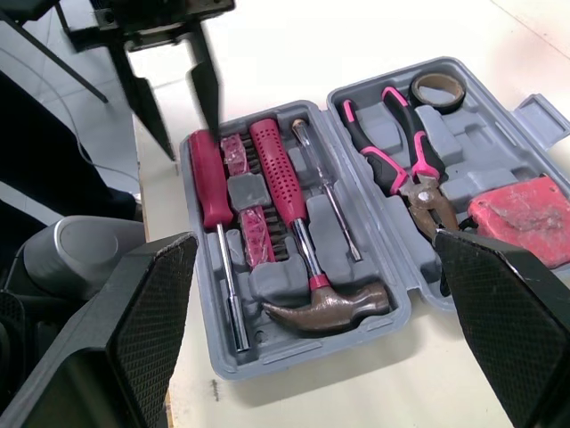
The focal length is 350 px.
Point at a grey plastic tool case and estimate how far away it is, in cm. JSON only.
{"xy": [492, 147], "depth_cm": 25.6}
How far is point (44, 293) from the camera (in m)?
0.34
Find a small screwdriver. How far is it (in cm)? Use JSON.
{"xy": [210, 183], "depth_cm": 26.7}
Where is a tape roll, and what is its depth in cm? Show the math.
Position in the image: (430, 88)
Opposite edges: (411, 83), (463, 99)
Span in pixels = sqrt((463 - 411)**2 + (99 - 83)**2) = 54 px
True span ~ 4.4 cm
Distance from the camera = focal length * true span / span in pixels = 350 * 4.4 / 54 = 28.5 cm
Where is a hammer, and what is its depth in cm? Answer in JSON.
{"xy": [331, 311], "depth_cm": 20.9}
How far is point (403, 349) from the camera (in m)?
0.20
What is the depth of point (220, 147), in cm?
29.6
